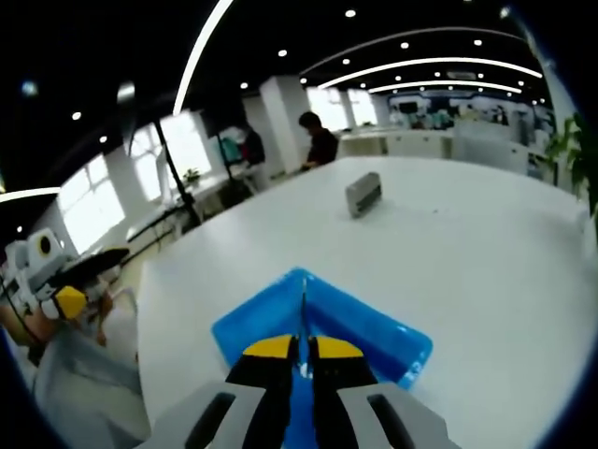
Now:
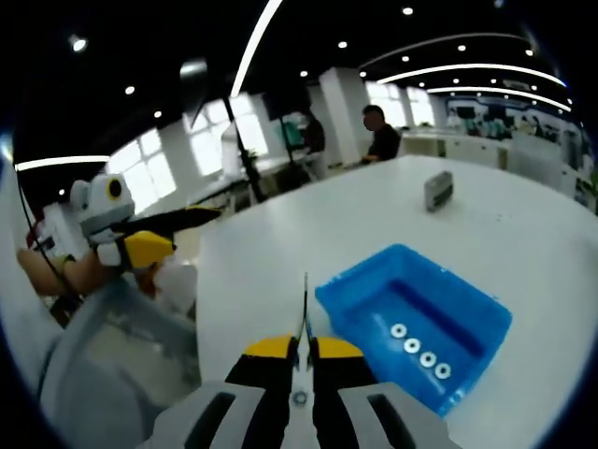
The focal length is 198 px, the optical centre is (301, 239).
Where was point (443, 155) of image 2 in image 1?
[385, 152]
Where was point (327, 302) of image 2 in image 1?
[224, 338]
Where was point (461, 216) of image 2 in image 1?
[390, 217]
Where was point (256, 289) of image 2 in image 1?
[183, 322]
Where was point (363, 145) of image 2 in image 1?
[302, 152]
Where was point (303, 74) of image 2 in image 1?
[243, 86]
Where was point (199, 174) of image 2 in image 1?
[146, 199]
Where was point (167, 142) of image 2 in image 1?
[113, 168]
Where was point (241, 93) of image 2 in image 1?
[183, 110]
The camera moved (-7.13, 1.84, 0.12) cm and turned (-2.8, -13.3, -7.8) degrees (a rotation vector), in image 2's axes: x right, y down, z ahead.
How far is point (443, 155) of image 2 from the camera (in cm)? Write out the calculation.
In image 1: (385, 152)
Lens distortion: too large to triangulate
Depth by eye ≈ 266.9 cm
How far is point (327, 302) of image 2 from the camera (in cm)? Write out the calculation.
In image 1: (224, 338)
Lens distortion: too large to triangulate
Depth by eye ≈ 17.9 cm
